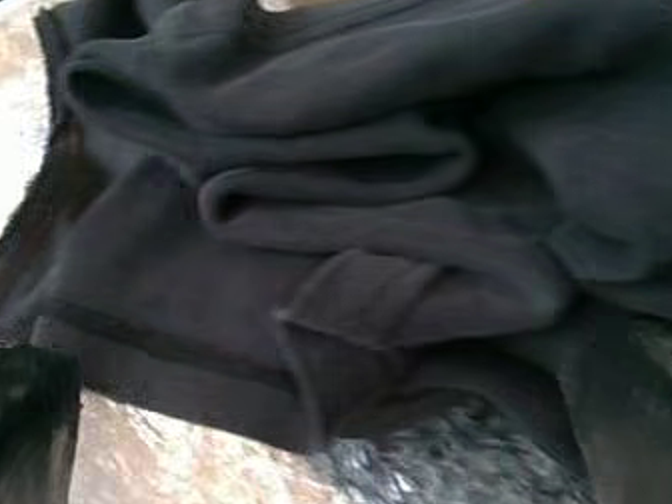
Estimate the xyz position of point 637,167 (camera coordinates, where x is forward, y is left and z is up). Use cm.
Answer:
(13.4, -4.8, 1.3)

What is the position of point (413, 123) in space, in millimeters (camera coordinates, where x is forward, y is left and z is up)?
(154, -14, 24)

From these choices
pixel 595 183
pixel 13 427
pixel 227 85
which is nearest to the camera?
pixel 13 427

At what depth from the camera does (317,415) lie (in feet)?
0.512

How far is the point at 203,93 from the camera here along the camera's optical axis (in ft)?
0.559

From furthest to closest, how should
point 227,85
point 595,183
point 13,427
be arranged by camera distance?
point 227,85 > point 595,183 > point 13,427

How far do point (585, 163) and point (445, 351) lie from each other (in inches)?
1.66

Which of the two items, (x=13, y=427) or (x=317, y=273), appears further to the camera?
(x=317, y=273)

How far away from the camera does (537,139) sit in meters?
0.147

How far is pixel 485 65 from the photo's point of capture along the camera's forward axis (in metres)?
0.148

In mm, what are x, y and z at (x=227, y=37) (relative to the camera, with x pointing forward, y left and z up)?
(177, 24, 46)

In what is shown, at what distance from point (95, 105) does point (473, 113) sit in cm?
8.8

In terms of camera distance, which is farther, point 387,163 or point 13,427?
point 387,163

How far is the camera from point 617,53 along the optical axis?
14.1 cm

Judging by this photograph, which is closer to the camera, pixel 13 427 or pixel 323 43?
pixel 13 427

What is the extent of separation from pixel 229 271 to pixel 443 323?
4.8 centimetres

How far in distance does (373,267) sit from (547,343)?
1.32 inches

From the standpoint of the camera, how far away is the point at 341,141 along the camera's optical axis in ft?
0.517

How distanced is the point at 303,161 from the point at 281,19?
4.9cm

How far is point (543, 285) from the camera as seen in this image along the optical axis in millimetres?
138

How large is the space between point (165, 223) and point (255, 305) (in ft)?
0.098

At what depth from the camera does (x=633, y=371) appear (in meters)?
0.087

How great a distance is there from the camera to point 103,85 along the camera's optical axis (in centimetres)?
19.0
